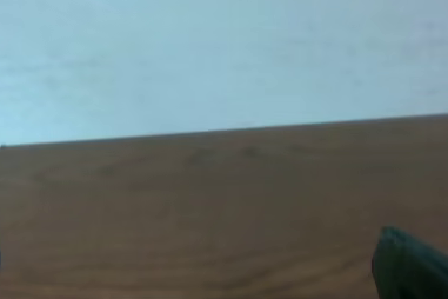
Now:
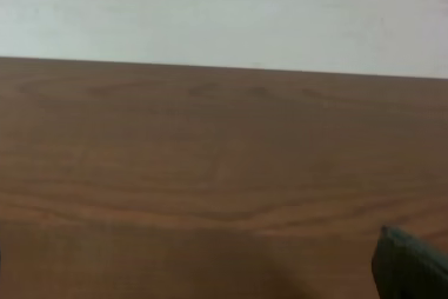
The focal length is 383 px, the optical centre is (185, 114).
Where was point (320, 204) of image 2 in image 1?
[313, 261]
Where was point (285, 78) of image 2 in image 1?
[273, 134]
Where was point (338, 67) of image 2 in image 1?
[320, 118]
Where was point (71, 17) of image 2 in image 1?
[73, 103]
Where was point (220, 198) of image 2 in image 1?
[223, 266]
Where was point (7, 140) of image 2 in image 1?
[28, 231]
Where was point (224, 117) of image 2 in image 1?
[220, 183]
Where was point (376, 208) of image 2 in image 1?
[364, 259]
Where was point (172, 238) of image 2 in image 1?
out of view
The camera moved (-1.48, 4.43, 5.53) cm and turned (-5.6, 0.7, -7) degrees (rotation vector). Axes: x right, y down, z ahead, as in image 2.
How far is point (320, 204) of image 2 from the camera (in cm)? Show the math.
Same point in image 1: (313, 261)
Lens distortion: small
Corrected for the turn = (313, 261) rotated by (5.6, -0.7, 7) degrees = (288, 233)
Shift in x = 288 - 320 = -32 px
Pixels from centre = 288 - 185 = 103 px
Depth = (focal length * move right - pixels from centre * move ahead) / shift = (383 * (-1.48) - 103 * 5.53) / (-32) = (-566.84 - 569.59) / (-32) = -1136.43 / (-32) = 35.5 cm
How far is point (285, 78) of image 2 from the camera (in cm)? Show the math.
Same point in image 1: (273, 134)
Lens distortion: small
Corrected for the turn = (273, 134) rotated by (5.6, -0.7, 7) degrees = (267, 107)
Shift in y = 107 - 78 = 29 px
Pixels from centre = 107 - 114 = -7 px
Depth = (focal length * move down - pixels from centre * move ahead) / shift = (383 * 4.43 - (-7) * 5.53) / 29 = (1696.69 - (-38.71)) / 29 = 1735.4 / 29 = 59.8 cm
